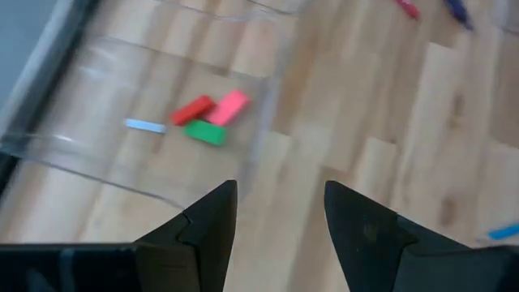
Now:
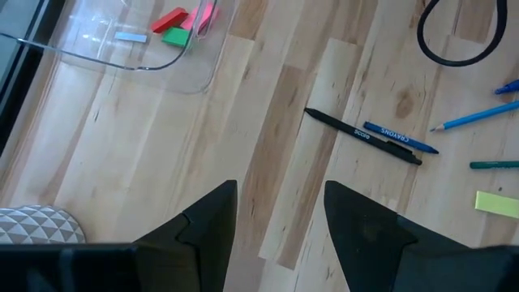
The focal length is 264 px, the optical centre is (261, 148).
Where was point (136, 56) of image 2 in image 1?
[152, 148]
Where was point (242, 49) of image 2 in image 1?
[277, 144]
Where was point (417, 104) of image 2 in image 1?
[461, 210]
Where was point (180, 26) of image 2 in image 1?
[206, 119]
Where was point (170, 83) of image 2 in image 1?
[193, 184]
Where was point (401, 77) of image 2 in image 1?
[443, 181]
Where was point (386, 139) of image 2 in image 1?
hidden
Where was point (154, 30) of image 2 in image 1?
[174, 122]
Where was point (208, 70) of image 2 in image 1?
[238, 169]
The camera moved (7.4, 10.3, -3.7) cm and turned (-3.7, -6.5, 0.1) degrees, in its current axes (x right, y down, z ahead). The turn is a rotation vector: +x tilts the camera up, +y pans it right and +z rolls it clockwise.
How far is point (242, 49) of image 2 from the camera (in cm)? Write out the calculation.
In image 1: (277, 144)
Lens distortion: small
Corrected for the turn = (277, 144) rotated by (3.7, 6.5, -0.1) degrees = (307, 127)
Shift in y = 127 - 49 = 78 px
Pixels from centre = 127 - 148 = -21 px
Depth = (focal length · move down - pixels from centre · move ahead) / shift = (264 · 10.3 - (-21) · (-3.7)) / 78 = (2719.2 - 77.7) / 78 = 2641.5 / 78 = 33.9 cm
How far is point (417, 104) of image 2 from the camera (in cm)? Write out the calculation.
In image 1: (461, 210)
Lens distortion: small
Corrected for the turn = (461, 210) rotated by (3.7, 6.5, -0.1) degrees = (510, 197)
Shift in x = 510 - 417 = 93 px
Pixels from centre = 510 - 261 = 249 px
Depth = (focal length · move right - pixels from centre · move ahead) / shift = (264 · 7.4 - 249 · (-3.7)) / 93 = (1953.6 - (-921.3)) / 93 = 2874.9 / 93 = 30.9 cm
